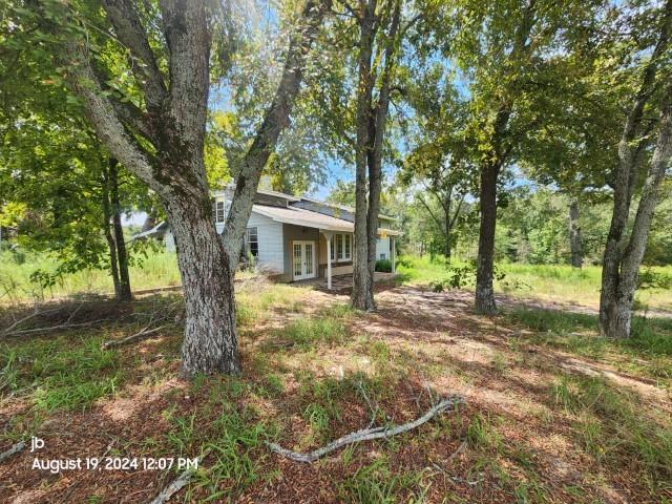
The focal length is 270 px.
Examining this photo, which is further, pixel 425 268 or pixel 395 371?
pixel 425 268

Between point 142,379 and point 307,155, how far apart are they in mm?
3509

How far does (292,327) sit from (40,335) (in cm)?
404

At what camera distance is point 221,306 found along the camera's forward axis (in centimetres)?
308

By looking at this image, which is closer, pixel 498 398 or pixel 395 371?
pixel 498 398

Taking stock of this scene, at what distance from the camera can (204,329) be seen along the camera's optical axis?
3057mm

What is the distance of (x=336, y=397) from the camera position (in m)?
2.77

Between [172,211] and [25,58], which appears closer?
[172,211]

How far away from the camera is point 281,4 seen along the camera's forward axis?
13.6 ft

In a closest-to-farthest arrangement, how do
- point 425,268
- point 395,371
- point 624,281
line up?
point 395,371 → point 624,281 → point 425,268

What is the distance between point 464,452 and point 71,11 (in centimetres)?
439

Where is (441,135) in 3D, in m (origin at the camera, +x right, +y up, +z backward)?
(2.49, 2.74, -6.41)

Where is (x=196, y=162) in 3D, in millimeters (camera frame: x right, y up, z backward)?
(-1479, 954, -2885)

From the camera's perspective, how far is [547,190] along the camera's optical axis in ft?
46.8

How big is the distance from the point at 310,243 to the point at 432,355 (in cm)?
1032

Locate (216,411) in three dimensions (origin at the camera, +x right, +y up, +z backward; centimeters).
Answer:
(-109, -145, -247)

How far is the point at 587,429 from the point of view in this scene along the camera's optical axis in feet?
7.52

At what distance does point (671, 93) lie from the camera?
4066mm

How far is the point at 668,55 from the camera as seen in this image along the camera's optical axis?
412 cm

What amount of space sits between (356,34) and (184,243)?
5720 millimetres

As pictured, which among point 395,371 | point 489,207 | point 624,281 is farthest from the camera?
point 489,207

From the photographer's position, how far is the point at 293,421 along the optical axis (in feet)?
7.84

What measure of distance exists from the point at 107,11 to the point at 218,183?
17.7 feet
